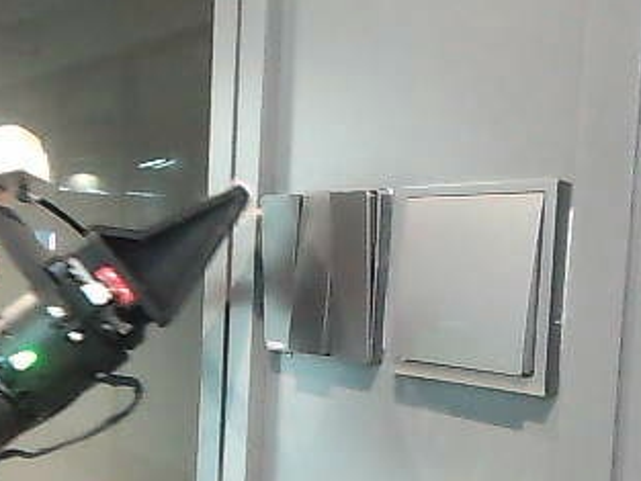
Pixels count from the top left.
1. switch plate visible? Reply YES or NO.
YES.
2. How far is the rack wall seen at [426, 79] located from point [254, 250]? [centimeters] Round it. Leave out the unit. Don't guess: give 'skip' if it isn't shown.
skip
